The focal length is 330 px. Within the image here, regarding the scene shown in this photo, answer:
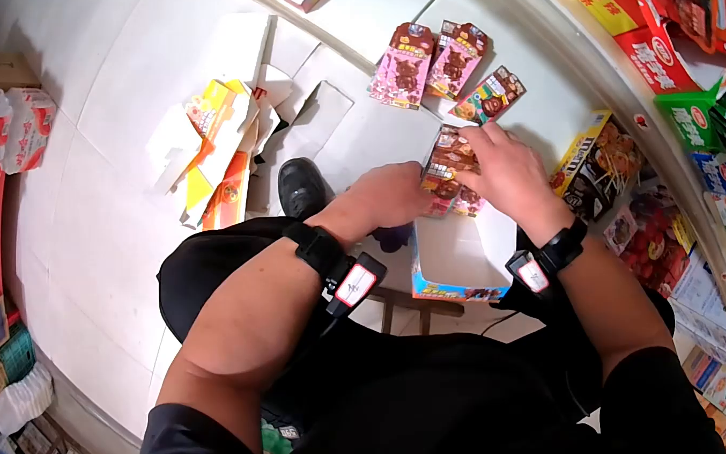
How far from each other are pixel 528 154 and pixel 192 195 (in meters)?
0.724

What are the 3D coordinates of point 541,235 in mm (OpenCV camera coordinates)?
(203, 12, 339)

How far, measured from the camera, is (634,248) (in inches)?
22.66

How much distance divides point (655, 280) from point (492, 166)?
685 millimetres

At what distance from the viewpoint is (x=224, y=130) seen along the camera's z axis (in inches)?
27.34

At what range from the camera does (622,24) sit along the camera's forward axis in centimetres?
15.7

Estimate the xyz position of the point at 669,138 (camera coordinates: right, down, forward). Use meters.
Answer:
(0.288, -0.082, 0.203)

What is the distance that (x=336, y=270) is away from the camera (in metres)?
0.316

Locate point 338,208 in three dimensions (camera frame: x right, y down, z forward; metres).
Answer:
(-0.025, -0.018, 0.329)

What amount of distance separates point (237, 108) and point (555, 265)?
68.8 centimetres

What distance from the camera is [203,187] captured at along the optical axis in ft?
2.355

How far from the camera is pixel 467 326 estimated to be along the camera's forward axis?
2.855 ft

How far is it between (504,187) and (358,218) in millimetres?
175

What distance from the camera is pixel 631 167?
0.536m

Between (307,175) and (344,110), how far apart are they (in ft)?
0.562

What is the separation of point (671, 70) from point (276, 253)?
1.234ft

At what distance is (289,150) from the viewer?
2.477ft

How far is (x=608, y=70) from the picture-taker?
196mm
